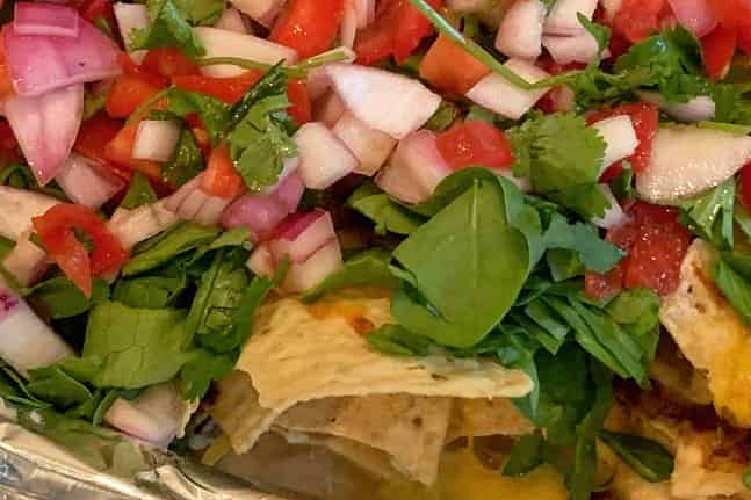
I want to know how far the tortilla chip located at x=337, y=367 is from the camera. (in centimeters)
Around 34.5 centimeters.
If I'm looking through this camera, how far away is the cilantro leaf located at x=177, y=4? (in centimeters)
Around 38.4 centimeters.
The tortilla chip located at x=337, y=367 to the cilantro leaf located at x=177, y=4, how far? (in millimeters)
Around 81 millimeters.
